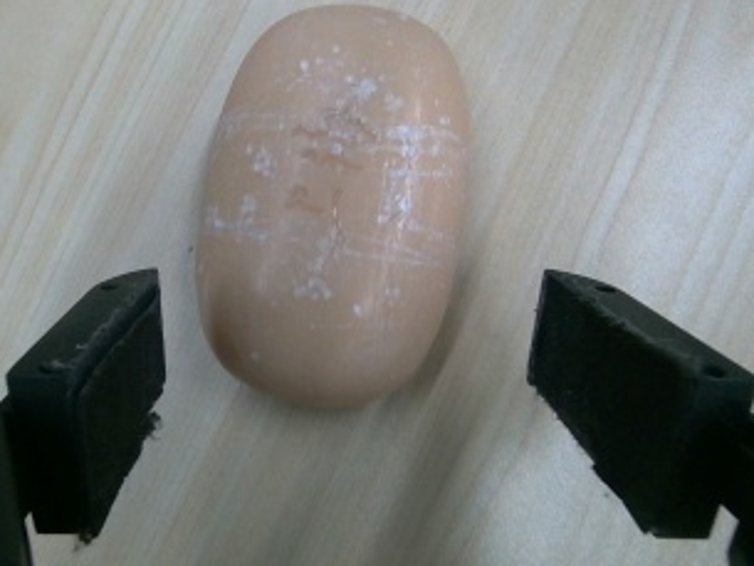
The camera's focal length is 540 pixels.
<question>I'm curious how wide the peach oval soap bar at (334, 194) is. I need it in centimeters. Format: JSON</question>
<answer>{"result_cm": 5.7}</answer>
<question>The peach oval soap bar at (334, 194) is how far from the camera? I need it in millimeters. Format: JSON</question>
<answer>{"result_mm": 111}</answer>
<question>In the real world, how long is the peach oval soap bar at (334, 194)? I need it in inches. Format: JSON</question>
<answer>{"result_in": 3.5}</answer>
